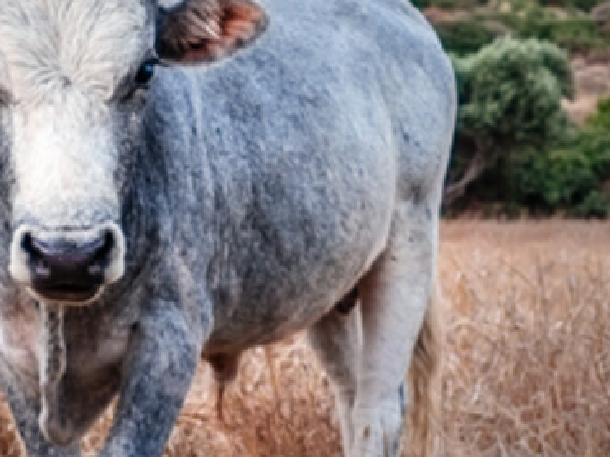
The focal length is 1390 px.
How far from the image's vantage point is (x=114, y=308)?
3461mm

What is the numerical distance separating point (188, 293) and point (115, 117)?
64 cm

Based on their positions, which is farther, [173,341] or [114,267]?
[173,341]

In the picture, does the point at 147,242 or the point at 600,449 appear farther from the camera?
the point at 600,449

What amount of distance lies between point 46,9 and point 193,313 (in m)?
0.91

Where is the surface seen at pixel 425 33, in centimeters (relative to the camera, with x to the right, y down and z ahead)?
(49, -79, 568)

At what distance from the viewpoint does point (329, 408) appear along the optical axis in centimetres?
595

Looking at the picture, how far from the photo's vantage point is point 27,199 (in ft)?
9.56

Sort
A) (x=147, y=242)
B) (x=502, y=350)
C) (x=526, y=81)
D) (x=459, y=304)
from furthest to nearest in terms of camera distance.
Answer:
(x=526, y=81)
(x=459, y=304)
(x=502, y=350)
(x=147, y=242)

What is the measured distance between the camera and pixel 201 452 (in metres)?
5.39

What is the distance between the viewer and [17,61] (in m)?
3.09

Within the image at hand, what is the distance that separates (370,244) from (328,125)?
536 mm

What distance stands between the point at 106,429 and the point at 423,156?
1.67 metres

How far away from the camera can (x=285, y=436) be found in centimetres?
530

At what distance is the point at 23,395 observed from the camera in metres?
3.62

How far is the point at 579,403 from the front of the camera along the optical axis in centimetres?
535

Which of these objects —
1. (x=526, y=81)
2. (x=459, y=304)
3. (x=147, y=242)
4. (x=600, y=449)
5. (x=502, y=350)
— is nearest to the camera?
(x=147, y=242)

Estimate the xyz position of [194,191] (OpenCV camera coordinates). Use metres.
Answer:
(-0.29, -0.10, 3.69)

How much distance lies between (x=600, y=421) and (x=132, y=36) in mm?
2567

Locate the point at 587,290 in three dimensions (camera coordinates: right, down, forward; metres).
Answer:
(1.46, 0.32, 7.33)

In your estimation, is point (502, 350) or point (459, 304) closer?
point (502, 350)

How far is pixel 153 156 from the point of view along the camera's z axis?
350cm

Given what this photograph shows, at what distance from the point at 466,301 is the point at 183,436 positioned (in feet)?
9.12
